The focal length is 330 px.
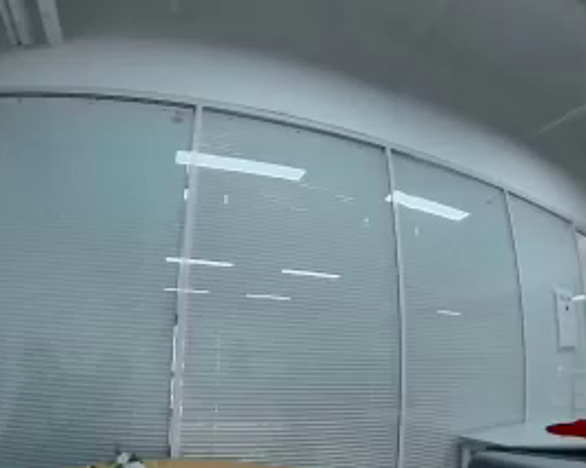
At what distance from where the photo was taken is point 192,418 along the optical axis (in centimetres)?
109.6

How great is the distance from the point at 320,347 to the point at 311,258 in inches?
15.82

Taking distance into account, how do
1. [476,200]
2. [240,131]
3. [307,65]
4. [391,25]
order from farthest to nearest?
[391,25] → [476,200] → [307,65] → [240,131]

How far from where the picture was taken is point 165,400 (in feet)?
3.565

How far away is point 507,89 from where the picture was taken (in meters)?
2.924

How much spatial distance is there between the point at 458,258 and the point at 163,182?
1638 mm

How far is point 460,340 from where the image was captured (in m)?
1.732

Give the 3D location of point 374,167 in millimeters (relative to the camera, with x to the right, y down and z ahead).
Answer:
(442, -369, 1893)

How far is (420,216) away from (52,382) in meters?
1.964

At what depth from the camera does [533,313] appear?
209.3 cm

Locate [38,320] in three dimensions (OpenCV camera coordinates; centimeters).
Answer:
(-95.1, 28.6, 101.3)

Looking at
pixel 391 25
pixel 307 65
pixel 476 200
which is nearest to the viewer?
pixel 307 65

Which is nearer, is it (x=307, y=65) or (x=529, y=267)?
(x=307, y=65)

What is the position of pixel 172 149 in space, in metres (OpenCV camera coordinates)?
(-0.529, -0.397, 1.475)

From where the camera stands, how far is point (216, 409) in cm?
114.3

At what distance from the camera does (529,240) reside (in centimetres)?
232.0

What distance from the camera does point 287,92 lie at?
183.6 cm

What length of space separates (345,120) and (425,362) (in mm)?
1353

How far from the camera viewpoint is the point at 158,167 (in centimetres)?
142.1

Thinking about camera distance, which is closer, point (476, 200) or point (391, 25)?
point (476, 200)

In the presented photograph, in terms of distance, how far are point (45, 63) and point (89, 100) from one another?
358mm

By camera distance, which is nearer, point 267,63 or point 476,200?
point 267,63

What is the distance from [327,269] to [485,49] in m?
2.427
